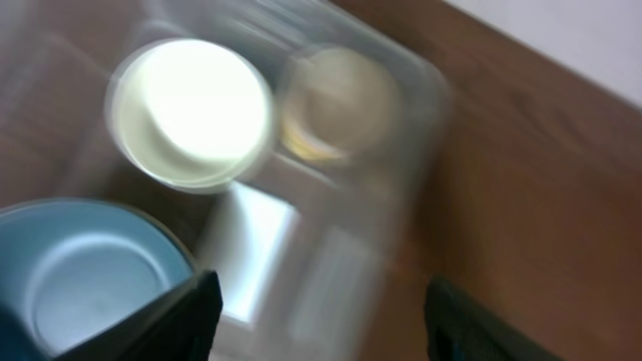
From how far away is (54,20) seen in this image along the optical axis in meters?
0.305

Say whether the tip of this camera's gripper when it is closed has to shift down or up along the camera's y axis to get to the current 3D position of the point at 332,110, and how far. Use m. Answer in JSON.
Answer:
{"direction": "up", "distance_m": 0.084}

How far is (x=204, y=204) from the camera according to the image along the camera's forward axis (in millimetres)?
323

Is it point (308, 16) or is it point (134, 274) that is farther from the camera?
point (308, 16)

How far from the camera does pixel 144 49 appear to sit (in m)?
0.322

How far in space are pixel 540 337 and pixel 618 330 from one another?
0.442 feet

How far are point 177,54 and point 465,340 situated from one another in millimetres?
275

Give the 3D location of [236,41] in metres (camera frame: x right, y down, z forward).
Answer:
(-0.087, -0.147, 0.345)

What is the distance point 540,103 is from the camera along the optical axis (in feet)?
1.465

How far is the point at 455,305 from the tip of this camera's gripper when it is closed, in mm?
38

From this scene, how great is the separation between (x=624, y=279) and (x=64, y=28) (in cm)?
75.0

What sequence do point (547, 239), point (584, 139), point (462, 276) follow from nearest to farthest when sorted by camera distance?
point (462, 276), point (547, 239), point (584, 139)

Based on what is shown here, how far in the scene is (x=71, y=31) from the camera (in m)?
0.308

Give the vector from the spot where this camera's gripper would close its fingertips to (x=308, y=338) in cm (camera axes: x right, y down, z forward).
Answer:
(-1.0, 13.2, 24.5)

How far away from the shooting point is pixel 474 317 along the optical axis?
70 mm

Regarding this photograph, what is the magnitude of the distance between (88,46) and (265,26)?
17.4 centimetres

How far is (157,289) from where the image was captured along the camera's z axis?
277mm

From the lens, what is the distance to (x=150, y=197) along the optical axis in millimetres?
313

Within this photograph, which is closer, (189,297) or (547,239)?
(189,297)

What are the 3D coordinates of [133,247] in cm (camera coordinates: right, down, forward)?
(-15.3, 5.7, 26.9)

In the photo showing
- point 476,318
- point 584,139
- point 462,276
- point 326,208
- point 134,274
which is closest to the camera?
point 476,318

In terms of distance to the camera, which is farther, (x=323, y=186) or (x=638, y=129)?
(x=638, y=129)

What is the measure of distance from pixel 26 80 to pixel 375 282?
1.300 feet

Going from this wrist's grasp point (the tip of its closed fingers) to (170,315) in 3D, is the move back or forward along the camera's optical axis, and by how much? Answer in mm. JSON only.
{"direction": "back", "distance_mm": 26}

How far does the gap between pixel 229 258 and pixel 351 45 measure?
0.900ft

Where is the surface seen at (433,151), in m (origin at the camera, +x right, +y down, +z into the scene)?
(0.142, -0.033, 0.397)

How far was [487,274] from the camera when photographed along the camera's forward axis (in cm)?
40.3
